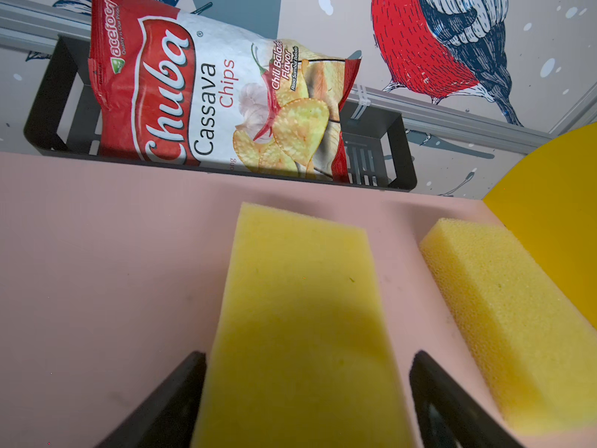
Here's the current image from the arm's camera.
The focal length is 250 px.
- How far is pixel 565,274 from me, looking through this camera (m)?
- 0.201 metres
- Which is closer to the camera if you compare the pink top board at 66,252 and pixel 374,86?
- the pink top board at 66,252
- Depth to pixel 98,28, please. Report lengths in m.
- 0.231 metres
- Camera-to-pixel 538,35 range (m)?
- 0.365 metres
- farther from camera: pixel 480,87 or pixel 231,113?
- pixel 480,87
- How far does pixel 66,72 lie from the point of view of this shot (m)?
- 0.257 metres
